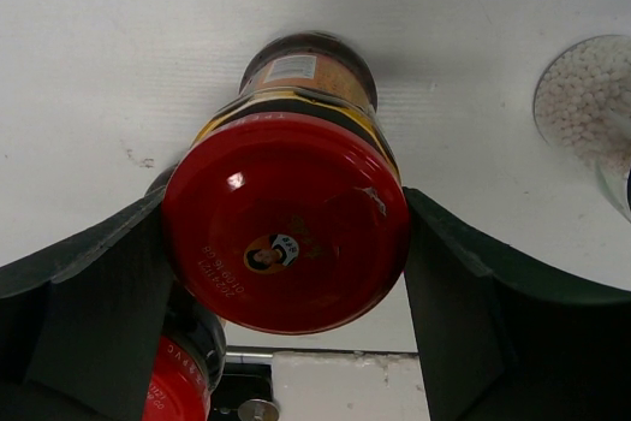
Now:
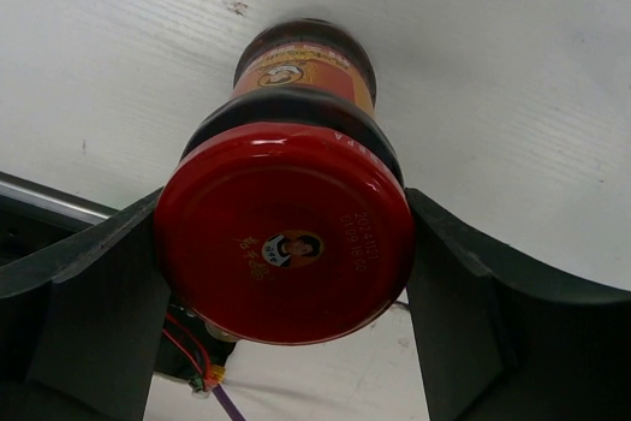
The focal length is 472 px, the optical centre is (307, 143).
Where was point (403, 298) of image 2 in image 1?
[401, 347]
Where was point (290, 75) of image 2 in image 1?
hidden
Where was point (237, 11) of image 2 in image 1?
[147, 165]
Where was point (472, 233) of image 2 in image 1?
on the gripper
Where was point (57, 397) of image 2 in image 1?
on the gripper
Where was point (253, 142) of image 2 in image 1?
moved
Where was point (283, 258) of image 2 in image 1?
moved
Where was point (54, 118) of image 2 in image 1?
hidden
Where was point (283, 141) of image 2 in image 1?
moved
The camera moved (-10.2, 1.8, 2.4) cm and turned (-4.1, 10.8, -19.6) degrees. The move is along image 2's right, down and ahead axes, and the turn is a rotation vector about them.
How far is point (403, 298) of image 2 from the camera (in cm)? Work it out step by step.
Match in image 1: (401, 347)
Lens distortion: small
Without the rotation = (401, 347) rotated by (4.1, -10.8, 19.6) degrees = (246, 312)
Shift in x = 246 − 403 = -157 px
Pixels from centre = 246 − 307 = -61 px
Depth = (focal length × move right − pixels from centre × move ahead) ÷ shift = (472 × (-10.2) − (-61) × 2.4) ÷ (-157) = (-4814.4 − (-146.4)) ÷ (-157) = -4668 ÷ (-157) = 29.7 cm
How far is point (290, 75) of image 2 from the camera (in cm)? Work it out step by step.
Match in image 1: hidden, so can't triangulate
Depth by eye ≈ 15.3 cm
